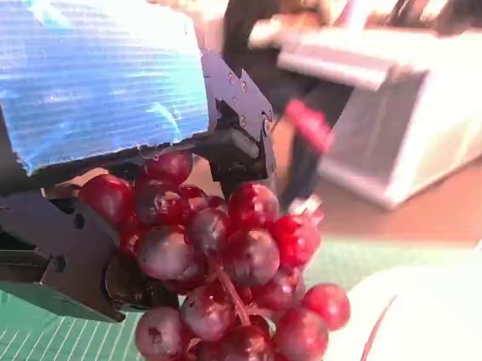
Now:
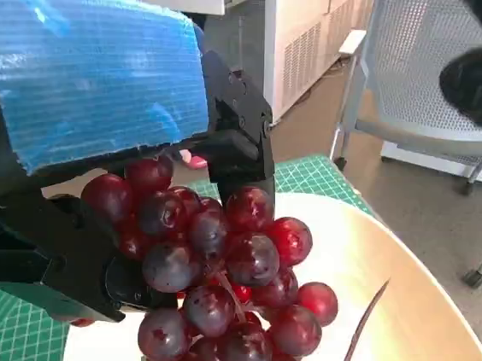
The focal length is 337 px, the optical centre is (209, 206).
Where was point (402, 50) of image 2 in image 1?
out of view
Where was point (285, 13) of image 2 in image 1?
[447, 91]
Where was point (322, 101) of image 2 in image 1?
[460, 189]
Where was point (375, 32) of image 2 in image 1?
out of view
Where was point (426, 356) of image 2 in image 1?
out of view
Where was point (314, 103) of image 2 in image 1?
[450, 190]
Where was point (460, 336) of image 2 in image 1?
out of view
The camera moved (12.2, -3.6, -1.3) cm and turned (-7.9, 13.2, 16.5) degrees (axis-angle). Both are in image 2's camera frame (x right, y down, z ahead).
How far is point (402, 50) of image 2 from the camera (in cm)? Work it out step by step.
In image 1: out of view, so can't triangulate
Depth by eye ≈ 77.5 cm
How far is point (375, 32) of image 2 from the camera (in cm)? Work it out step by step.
In image 1: out of view, so can't triangulate
Depth by eye ≈ 78.2 cm
